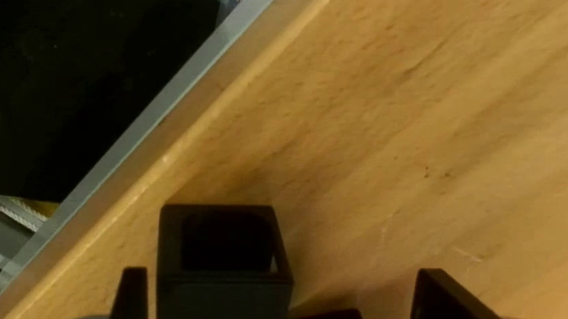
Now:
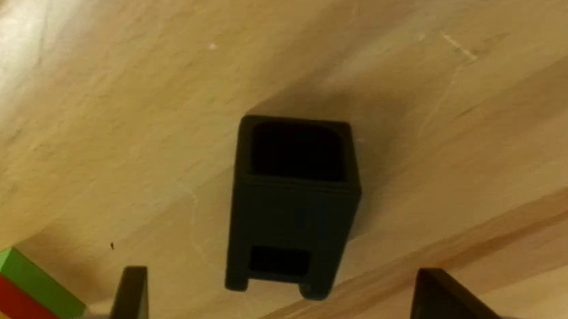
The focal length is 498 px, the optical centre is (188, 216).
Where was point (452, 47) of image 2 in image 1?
[459, 255]
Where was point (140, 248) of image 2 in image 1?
out of view
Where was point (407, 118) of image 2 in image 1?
hidden
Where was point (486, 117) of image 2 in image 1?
[492, 297]
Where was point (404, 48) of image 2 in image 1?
[421, 258]
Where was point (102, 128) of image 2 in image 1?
out of view
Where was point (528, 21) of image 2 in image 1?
[516, 233]
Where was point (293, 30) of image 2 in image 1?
[328, 255]
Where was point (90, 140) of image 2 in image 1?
out of view
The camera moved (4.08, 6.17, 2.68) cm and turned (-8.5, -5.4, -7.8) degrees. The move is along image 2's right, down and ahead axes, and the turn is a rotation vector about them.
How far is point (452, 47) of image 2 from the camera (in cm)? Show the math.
Match in image 1: (459, 255)
Lens distortion: small
Without the rotation = (459, 255) rotated by (8.5, 5.4, 7.8) degrees = (518, 223)
Shift in y = 223 - 47 = 176 px
Pixels from centre = 223 - 216 = 7 px
Depth = (focal length × move down - pixels from centre × move ahead) / shift = (498 × 6.17 - 7 × 2.68) / 176 = (3072.66 - 18.76) / 176 = 3053.9 / 176 = 17.4 cm
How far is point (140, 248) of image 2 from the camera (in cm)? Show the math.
Match in image 1: out of view, so can't triangulate
Depth by eye ≈ 27.2 cm
